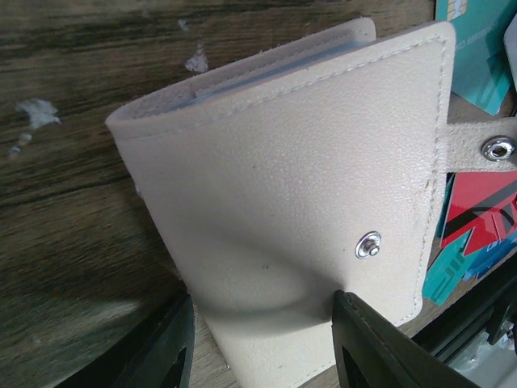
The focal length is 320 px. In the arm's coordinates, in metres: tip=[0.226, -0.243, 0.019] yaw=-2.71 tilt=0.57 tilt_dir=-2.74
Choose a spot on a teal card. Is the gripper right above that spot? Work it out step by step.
Teal card: at (481, 78)
Where the gripper would land: (263, 312)
Offset right in the image ≈ 0.123 m
Offset up in the image ≈ 0.058 m
Image right, in the arm's axes = (cos(yaw), sin(yaw)) = (cos(-2.71), sin(-2.71)) = (-0.908, -0.418)
Image up, in the arm's axes = (-sin(yaw), cos(yaw)) = (0.418, -0.908)
Move = offset right × image right + offset up × image up = 0.123 × (-0.908, -0.418) + 0.058 × (0.418, -0.908) = (-0.087, -0.104) m
Goal = tip + move = (0.226, -0.243) + (-0.087, -0.104) = (0.139, -0.347) m
Length of the move = √((-0.087)² + (-0.104)²) = 0.136 m
Lined up (within 0.02 m)? 0.136 ≥ 0.02, so no
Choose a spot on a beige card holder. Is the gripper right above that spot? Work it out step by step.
Beige card holder: at (264, 178)
Where the gripper would land: (263, 312)
Offset right in the image ≈ -0.004 m
Offset up in the image ≈ 0.047 m
Image right, in the arm's axes = (cos(yaw), sin(yaw)) = (cos(-2.71), sin(-2.71)) = (-0.908, -0.418)
Image up, in the arm's axes = (-sin(yaw), cos(yaw)) = (0.418, -0.908)
Move = offset right × image right + offset up × image up = -0.004 × (-0.908, -0.418) + 0.047 × (0.418, -0.908) = (0.023, -0.041) m
Goal = tip + move = (0.226, -0.243) + (0.023, -0.041) = (0.249, -0.284) m
Length of the move = √(0.023² + (-0.041)²) = 0.047 m
Lined up (within 0.02 m)? 0.047 ≥ 0.02, so no
